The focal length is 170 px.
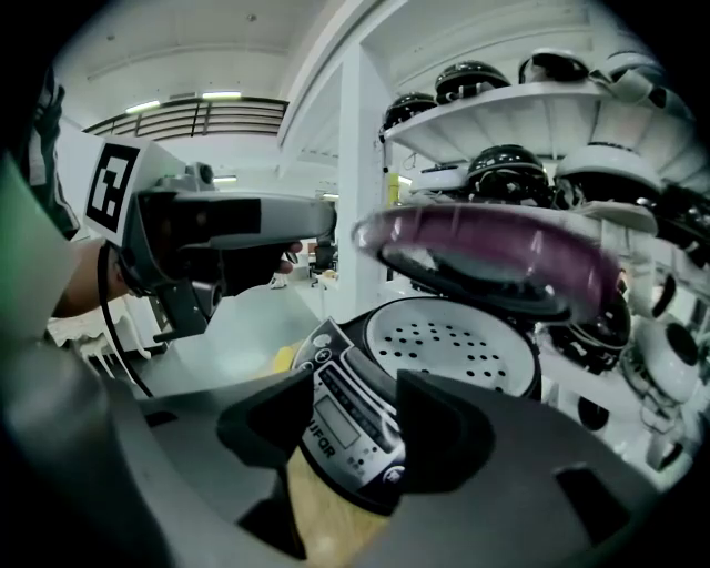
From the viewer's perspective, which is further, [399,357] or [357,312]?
[357,312]

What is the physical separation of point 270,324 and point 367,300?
166.9cm

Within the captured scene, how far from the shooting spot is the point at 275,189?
3.575m

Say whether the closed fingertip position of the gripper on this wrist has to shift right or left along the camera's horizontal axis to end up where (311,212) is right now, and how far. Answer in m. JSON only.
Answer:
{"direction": "left", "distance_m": 0.019}

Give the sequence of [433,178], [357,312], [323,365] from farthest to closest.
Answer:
[357,312]
[433,178]
[323,365]

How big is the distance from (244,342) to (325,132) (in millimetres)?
3006

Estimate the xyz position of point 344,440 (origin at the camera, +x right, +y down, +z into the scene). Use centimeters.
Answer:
(-0.7, 9.8, 8.3)

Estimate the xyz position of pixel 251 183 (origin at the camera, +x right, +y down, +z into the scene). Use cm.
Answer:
(-252.6, -249.3, 332.2)

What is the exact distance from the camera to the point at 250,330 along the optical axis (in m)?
1.890

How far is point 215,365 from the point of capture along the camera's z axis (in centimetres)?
123.3

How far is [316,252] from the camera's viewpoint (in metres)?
4.021

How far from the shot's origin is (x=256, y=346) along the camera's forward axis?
5.283 ft

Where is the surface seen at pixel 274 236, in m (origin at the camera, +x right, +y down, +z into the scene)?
(-0.047, -0.029, 0.090)

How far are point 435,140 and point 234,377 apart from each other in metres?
2.200

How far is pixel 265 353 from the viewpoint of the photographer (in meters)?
1.541

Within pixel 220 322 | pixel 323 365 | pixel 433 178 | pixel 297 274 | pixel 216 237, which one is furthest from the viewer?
pixel 297 274

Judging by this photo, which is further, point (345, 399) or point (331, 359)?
point (331, 359)

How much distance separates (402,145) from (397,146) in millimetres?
40

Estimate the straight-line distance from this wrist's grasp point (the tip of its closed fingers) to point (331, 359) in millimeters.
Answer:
39

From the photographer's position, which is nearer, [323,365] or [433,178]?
[323,365]

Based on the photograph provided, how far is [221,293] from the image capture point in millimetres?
134

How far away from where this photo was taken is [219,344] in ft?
4.989

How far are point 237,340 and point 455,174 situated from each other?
2.351 metres

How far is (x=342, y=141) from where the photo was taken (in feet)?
2.695

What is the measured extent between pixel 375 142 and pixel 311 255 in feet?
12.316

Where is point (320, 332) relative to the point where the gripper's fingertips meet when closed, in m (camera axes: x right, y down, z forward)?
(-0.032, -0.001, 0.074)

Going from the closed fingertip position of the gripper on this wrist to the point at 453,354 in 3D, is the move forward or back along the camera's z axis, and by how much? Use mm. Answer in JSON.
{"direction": "forward", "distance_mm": 115}
